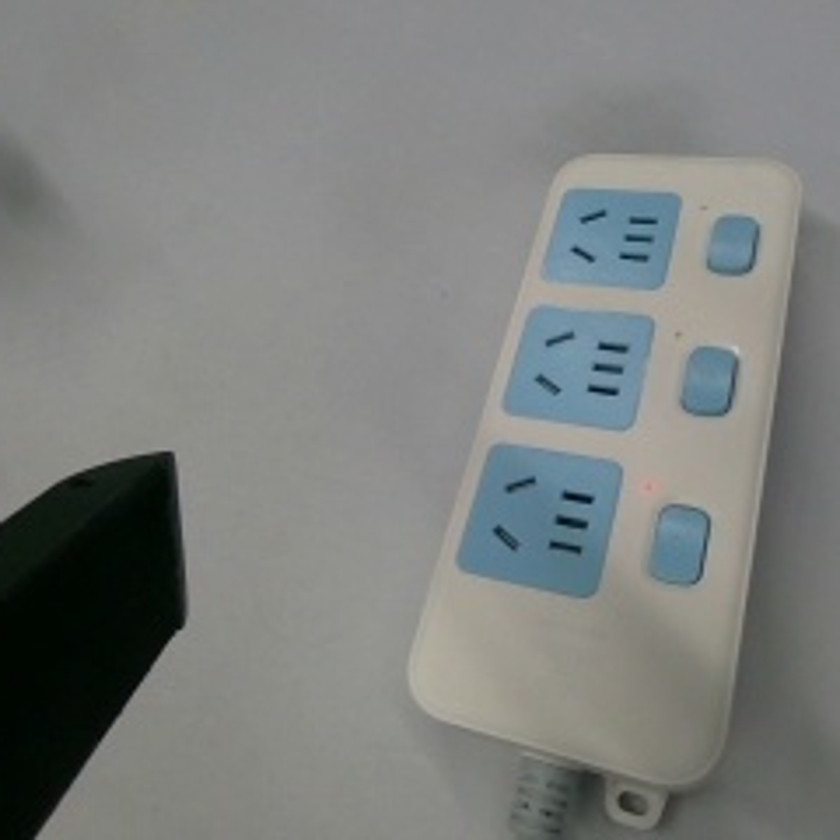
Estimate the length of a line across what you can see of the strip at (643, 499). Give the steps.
Actual size ~ 6.8 cm
Opposite edges: (466, 475), (757, 515)
Size in the image = sqrt((757 - 466)**2 + (515 - 475)**2) = 294 px
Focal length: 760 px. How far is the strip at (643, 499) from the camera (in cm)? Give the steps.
Distance from the camera = focal length * actual size / size in the image = 760 * 6.8 / 294 = 17.6 cm
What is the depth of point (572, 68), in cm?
28.8
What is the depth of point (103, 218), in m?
0.320
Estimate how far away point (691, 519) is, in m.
0.171
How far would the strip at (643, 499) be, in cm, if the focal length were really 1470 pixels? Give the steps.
Distance from the camera = focal length * actual size / size in the image = 1470 * 6.8 / 294 = 34.0 cm
